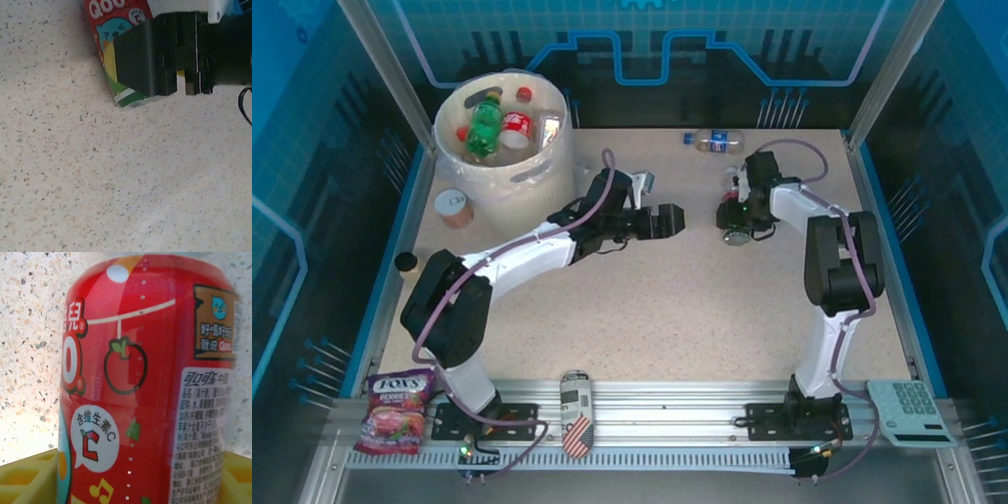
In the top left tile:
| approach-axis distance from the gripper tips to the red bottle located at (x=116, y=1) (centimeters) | 22.2 |
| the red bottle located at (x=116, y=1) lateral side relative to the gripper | left |
